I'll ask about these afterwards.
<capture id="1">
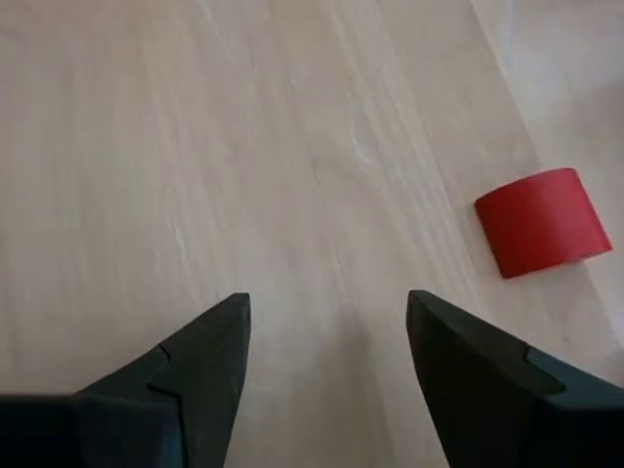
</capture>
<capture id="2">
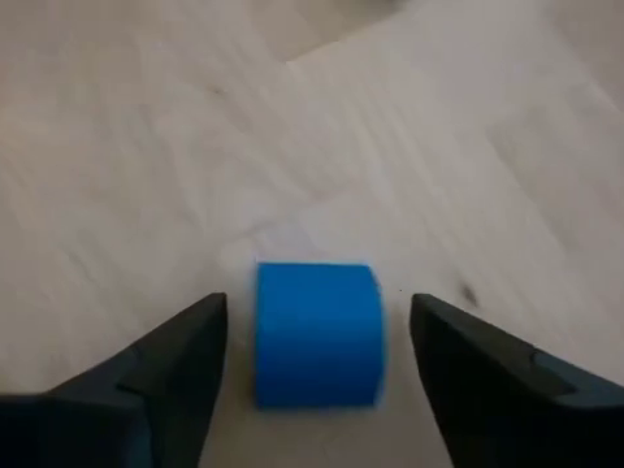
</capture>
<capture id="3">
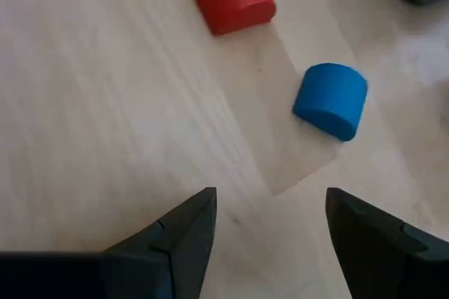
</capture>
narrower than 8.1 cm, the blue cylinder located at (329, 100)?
yes

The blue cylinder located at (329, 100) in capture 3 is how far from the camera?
I'd estimate 13.5 cm.

